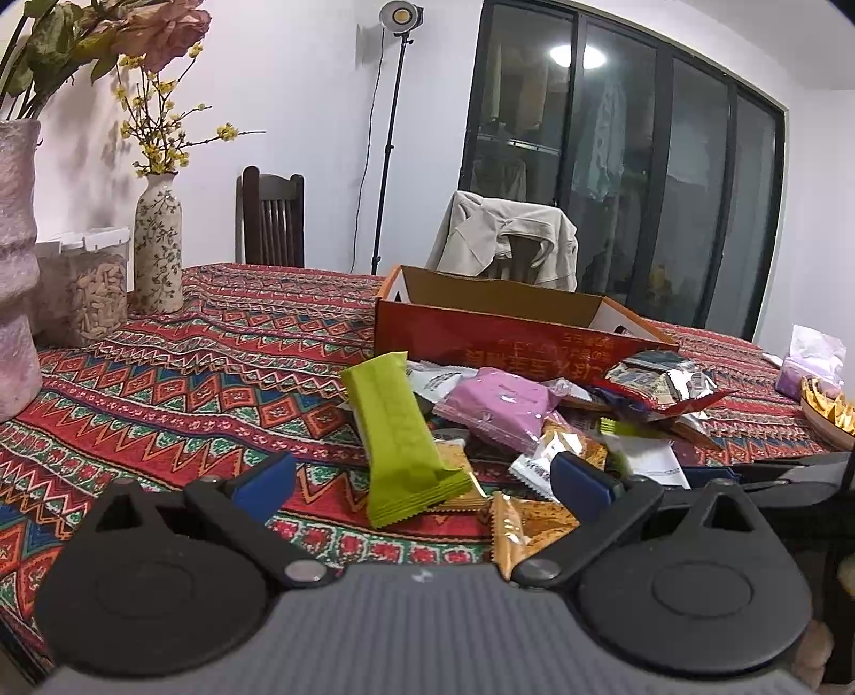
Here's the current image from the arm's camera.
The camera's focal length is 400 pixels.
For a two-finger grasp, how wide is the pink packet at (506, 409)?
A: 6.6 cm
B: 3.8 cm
A: 6.6 cm
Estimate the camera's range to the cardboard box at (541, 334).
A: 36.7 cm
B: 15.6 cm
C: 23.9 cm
A: 36.7 cm
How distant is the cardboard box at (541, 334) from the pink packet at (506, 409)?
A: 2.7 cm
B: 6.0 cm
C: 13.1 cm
C: 13.1 cm
